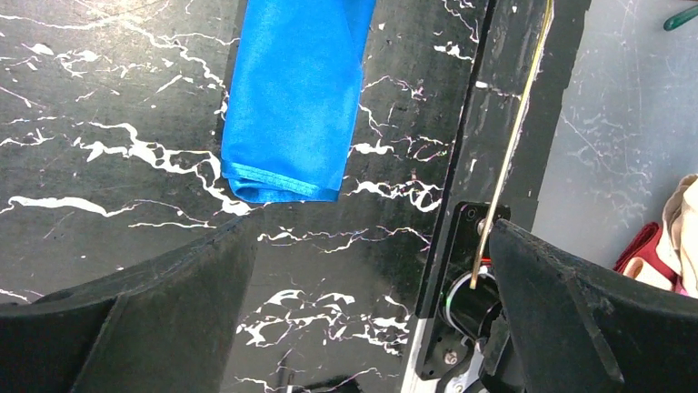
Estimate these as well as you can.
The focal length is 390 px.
Is the cloth seen at (295,87) within a radius of 20 cm around the gripper fingertips? Answer yes or no.
yes
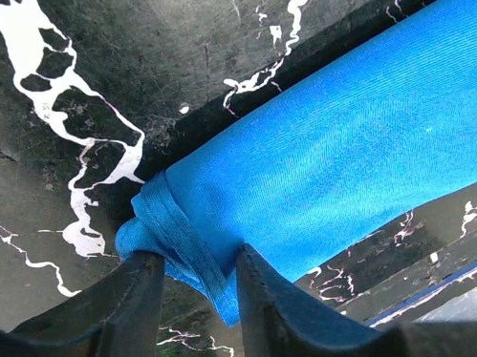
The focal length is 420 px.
Is the cloth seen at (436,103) within a radius of 20 cm around the gripper fingertips? Answer yes or no.
yes
